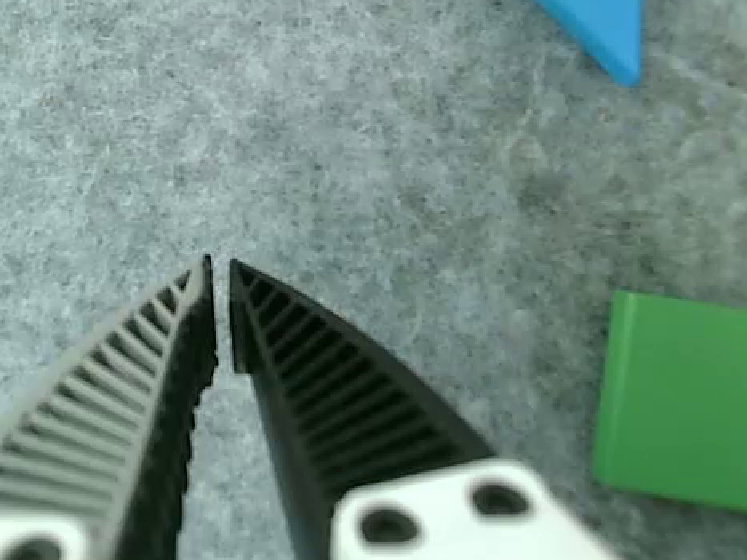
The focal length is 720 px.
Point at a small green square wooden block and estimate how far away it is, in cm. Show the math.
Pixel: (701, 423)
Edge pixels: (695, 502), (724, 307)
Size in the image = √((724 - 695)² + (502 - 307)²) = 197 px
Actual size ≈ 3.5 cm
Depth = focal length · actual size / size in the image = 720 · 3.5 / 197 = 12.8 cm
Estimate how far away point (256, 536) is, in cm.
14.7
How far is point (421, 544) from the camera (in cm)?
6.8
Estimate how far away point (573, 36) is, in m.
0.148
